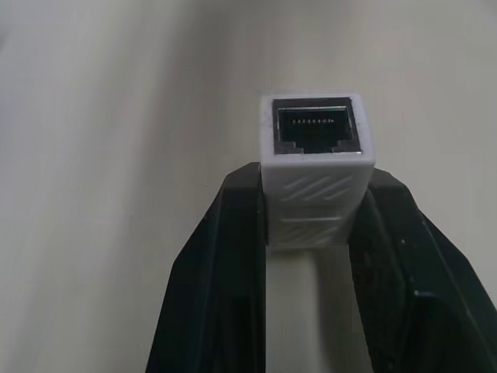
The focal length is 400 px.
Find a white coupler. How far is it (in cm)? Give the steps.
Position in the image: (316, 168)
Edge pixels: (261, 173), (374, 165)
Apparent size = √((374 - 261)² + (173 - 165)²) = 113 px
Physical size ≈ 2.1 cm
Depth = focal length · physical size / apparent size = 400 · 2.1 / 113 = 7.4 cm
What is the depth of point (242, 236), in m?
0.067
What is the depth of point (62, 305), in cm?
9.4
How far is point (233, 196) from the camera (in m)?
0.076
